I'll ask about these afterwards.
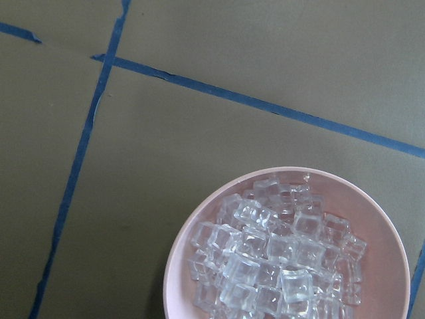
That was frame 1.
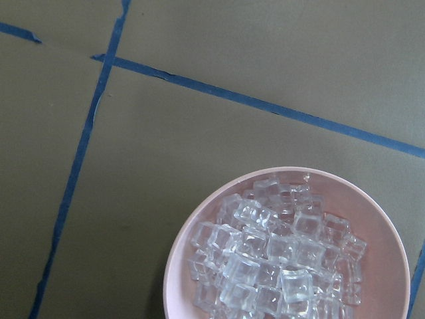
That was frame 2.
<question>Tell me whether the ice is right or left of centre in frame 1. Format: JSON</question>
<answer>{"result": "right"}</answer>
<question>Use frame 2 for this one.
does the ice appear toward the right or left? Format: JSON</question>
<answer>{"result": "right"}</answer>
